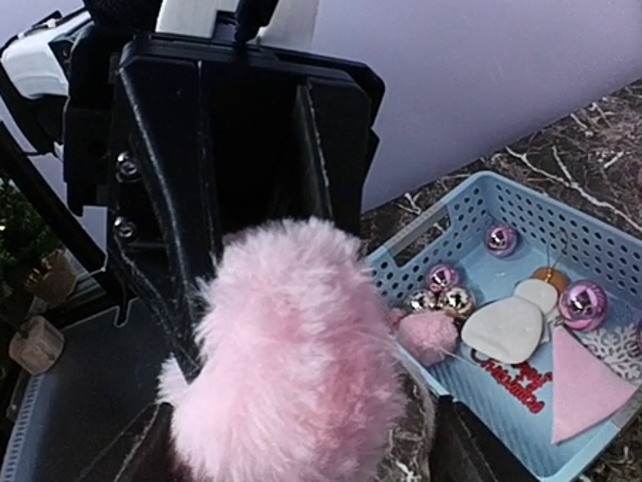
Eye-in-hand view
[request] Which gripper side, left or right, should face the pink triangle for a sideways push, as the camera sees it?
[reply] Right
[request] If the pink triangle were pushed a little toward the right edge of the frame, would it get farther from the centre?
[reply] Yes
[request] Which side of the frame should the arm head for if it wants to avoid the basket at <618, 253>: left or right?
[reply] Left
